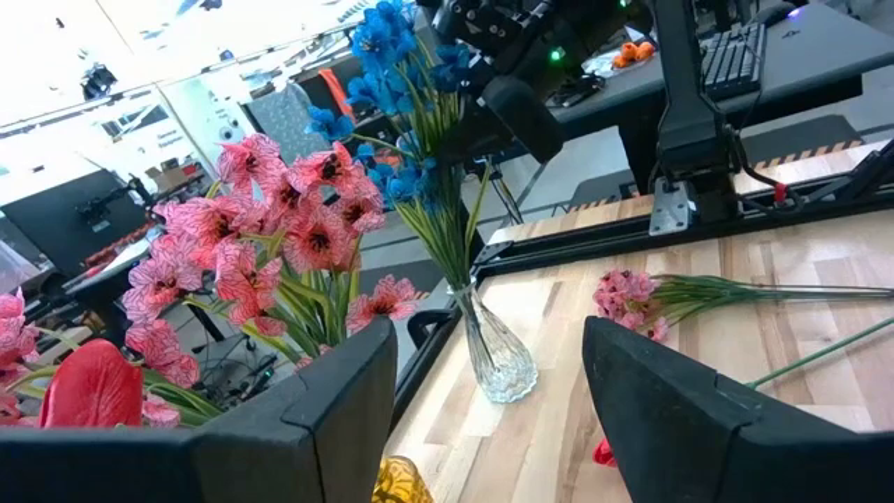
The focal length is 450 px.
If you're looking at the pink flower at pixel (389, 302) in the image and want to look at the red flower at pixel (150, 337) next, which way do you shift your gaze, left or right? left
Would it be incorrect to say the pink flower at pixel (389, 302) sits farther from the lens than the yellow vase? yes
In image pixel coordinates, with x growing rightward, does the red flower at pixel (150, 337) have a smaller x value than the pink flower at pixel (389, 302)? yes
Sweeping a ruler's edge top-to-bottom across the picture, which object does it meet first, the pink flower at pixel (389, 302) or the yellow vase? the pink flower
If a cord tied at the lens exactly reached the red flower at pixel (150, 337), would it be too short for the yellow vase? yes
